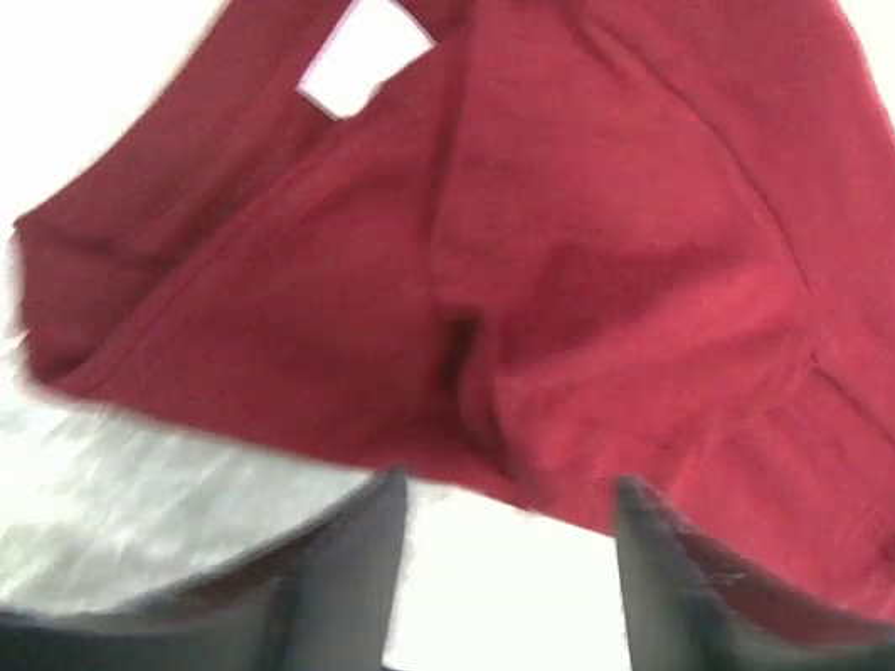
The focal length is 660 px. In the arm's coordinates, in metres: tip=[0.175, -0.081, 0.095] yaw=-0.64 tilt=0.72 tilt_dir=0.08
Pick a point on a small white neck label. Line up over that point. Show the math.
Small white neck label: at (376, 41)
Going straight down, the gripper lands at: (384, 377)
Offset right in the picture ≈ 0.008 m
Offset up in the picture ≈ 0.095 m
Picture right, in the arm's axes = (cos(yaw), sin(yaw)) = (cos(-0.64), sin(-0.64)) = (0.802, -0.597)
Picture up, in the arm's axes = (-sin(yaw), cos(yaw)) = (0.597, 0.802)
Move = offset right · picture right + offset up · picture up = 0.008 · (0.802, -0.597) + 0.095 · (0.597, 0.802) = (0.063, 0.071) m
Target = tip + move = (0.175, -0.081) + (0.063, 0.071) = (0.238, -0.010) m
Length of the move = √(0.063² + 0.071²) = 0.095 m
Lined up already (within 0.02 m)? 0.095 ≥ 0.02, so no
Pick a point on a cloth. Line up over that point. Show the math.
Cloth: at (623, 236)
Going straight down, the gripper lands at: (384, 377)
Offset right in the picture ≈ 0.090 m
Offset up in the picture ≈ 0.037 m
Picture right, in the arm's axes = (cos(yaw), sin(yaw)) = (cos(-0.64), sin(-0.64)) = (0.802, -0.597)
Picture up, in the arm's axes = (-sin(yaw), cos(yaw)) = (0.597, 0.802)
Move = offset right · picture right + offset up · picture up = 0.090 · (0.802, -0.597) + 0.037 · (0.597, 0.802) = (0.094, -0.024) m
Target = tip + move = (0.175, -0.081) + (0.094, -0.024) = (0.269, -0.105) m
Length of the move = √(0.094² + (-0.024)²) = 0.097 m
Lined up already (within 0.02 m)? 0.097 ≥ 0.02, so no
